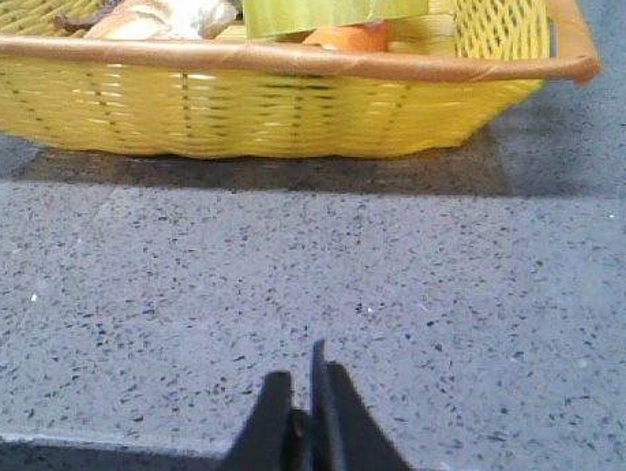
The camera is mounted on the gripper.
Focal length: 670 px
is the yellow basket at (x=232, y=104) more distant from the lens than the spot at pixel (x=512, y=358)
Yes.
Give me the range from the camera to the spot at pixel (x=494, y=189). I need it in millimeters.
295 millimeters.
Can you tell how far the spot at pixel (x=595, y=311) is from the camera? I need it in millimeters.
227 millimeters.
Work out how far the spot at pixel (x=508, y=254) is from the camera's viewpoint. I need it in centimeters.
25.4 centimeters.
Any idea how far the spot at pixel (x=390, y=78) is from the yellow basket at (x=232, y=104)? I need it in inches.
2.6 inches.
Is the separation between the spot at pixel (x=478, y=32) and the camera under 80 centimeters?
Yes.
